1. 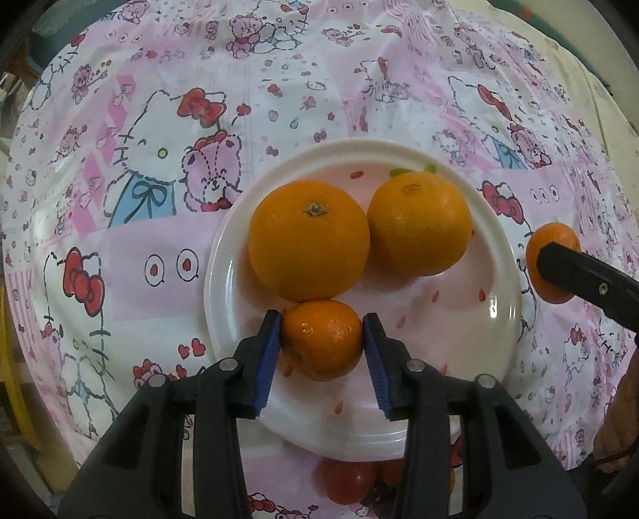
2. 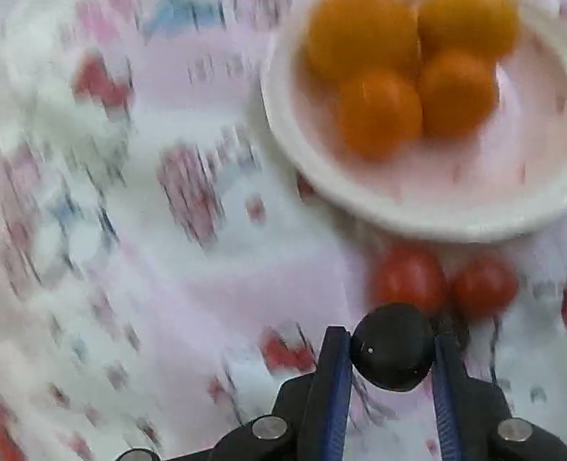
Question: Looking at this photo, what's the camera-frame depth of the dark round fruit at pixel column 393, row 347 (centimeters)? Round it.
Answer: The dark round fruit at pixel column 393, row 347 appears at a camera distance of 11cm.

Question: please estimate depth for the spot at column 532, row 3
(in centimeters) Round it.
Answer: Along the camera's viewing axis, the spot at column 532, row 3 is 25cm out.

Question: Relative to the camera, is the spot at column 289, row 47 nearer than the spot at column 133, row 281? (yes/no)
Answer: no

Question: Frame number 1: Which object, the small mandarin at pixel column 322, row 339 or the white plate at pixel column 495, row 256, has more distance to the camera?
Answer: Seen from the camera, of the small mandarin at pixel column 322, row 339 and the white plate at pixel column 495, row 256 the further one is the white plate.

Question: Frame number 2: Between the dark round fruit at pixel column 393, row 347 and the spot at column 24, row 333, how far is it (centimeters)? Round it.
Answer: The direct distance between the spot at column 24, row 333 and the dark round fruit at pixel column 393, row 347 works out to 23cm.

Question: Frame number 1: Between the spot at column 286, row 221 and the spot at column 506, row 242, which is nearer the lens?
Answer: Of the two, the spot at column 506, row 242 and the spot at column 286, row 221, the one nearest the camera is the spot at column 286, row 221.

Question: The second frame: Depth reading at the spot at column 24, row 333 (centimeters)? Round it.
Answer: The spot at column 24, row 333 has a depth from the camera of 23cm.

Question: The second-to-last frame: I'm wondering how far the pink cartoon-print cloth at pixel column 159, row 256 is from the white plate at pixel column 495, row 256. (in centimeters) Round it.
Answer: A straight line from the white plate at pixel column 495, row 256 to the pink cartoon-print cloth at pixel column 159, row 256 would be 22cm long.

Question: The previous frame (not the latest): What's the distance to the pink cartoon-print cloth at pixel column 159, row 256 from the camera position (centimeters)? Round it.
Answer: The distance between the camera and the pink cartoon-print cloth at pixel column 159, row 256 comes out to 12cm.

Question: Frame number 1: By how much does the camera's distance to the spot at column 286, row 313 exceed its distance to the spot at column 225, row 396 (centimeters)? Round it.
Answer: Seen from the camera, the spot at column 286, row 313 lies further off than the spot at column 225, row 396 by about 5cm.

